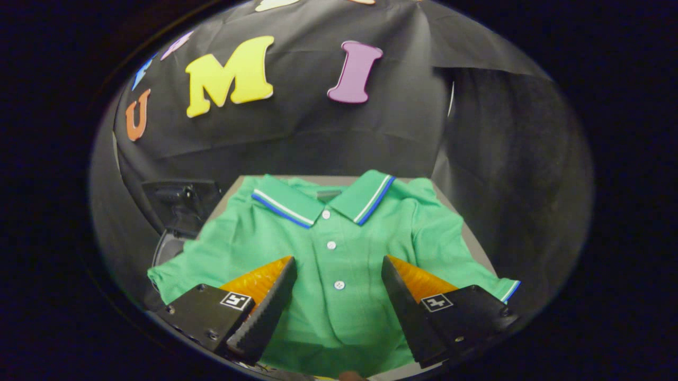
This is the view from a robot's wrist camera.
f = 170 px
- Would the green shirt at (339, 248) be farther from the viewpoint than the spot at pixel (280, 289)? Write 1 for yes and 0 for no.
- 1
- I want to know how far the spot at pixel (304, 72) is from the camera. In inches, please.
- It's 16.1 inches away.
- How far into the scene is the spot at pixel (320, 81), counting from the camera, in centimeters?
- Close to 44.4 centimeters.
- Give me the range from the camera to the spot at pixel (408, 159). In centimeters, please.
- That's 60.6 centimeters.
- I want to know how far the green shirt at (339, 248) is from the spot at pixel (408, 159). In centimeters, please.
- That's roughly 55.5 centimeters.
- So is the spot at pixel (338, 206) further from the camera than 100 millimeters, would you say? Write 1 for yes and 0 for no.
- 1
